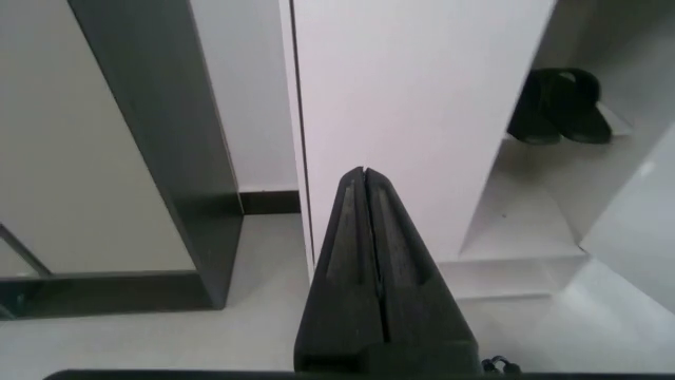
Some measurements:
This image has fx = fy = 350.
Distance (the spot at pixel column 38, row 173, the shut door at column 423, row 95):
48 cm
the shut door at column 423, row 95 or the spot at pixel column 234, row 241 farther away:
the spot at pixel column 234, row 241
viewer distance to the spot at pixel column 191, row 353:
63 cm
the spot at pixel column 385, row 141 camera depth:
43 cm
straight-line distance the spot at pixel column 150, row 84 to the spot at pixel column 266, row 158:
36 cm
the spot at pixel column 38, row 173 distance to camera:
43 cm
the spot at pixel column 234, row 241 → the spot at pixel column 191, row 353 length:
24 cm
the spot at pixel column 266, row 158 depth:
78 cm
